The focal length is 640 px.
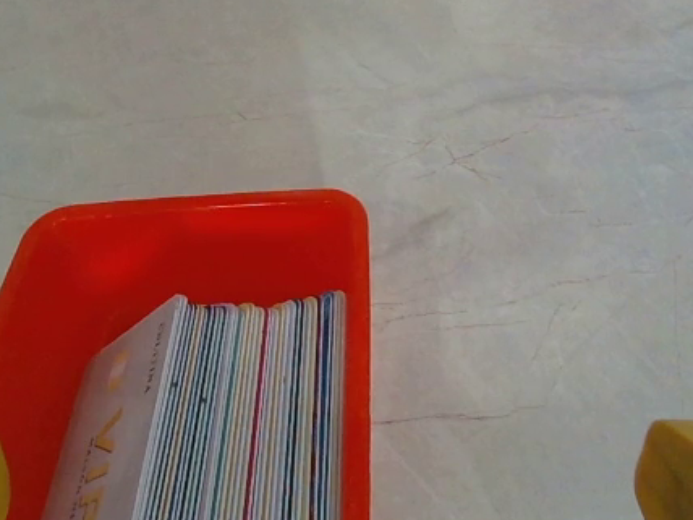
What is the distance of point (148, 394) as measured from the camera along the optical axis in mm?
143

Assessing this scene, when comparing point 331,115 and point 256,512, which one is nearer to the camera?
point 256,512

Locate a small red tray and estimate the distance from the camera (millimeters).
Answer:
(196, 214), 171 millimeters

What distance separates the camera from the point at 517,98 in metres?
0.24

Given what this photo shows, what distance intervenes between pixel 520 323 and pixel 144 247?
0.11 meters

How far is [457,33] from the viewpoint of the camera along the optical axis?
10.58 inches

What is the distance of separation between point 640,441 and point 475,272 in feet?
0.20

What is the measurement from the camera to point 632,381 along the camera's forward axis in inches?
6.77

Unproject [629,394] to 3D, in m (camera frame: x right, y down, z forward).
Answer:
(0.073, 0.034, 0.170)

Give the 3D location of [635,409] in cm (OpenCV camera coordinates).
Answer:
(7.3, 3.8, 16.8)

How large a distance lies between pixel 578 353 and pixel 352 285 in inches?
2.80

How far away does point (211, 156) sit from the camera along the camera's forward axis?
24.0cm

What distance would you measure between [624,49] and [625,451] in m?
0.16

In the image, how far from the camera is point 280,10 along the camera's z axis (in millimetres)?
295

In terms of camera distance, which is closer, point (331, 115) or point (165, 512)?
point (165, 512)

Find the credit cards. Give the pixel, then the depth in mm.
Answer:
(229,464), 129 mm

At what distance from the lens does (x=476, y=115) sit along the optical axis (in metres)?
0.24

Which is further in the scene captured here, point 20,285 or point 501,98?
point 501,98

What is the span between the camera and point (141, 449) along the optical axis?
13.4cm
